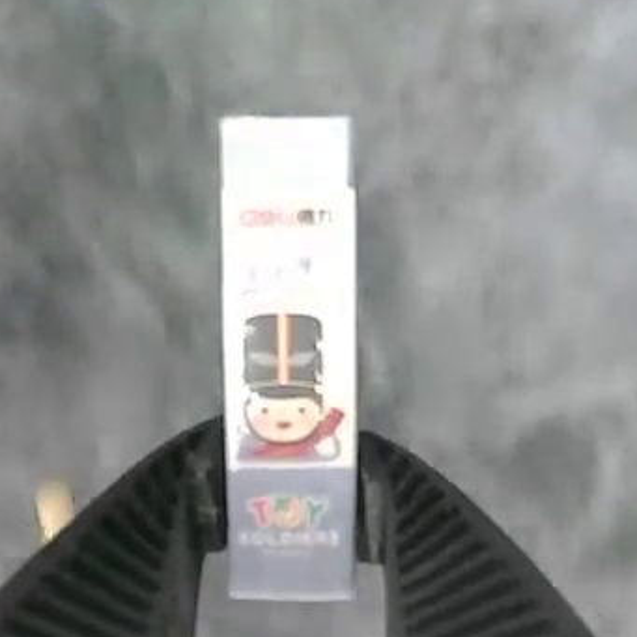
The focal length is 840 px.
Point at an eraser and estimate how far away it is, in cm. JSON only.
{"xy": [286, 299], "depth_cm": 11.2}
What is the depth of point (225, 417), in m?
0.118
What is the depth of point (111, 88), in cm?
11.7
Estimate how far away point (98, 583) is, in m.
0.096
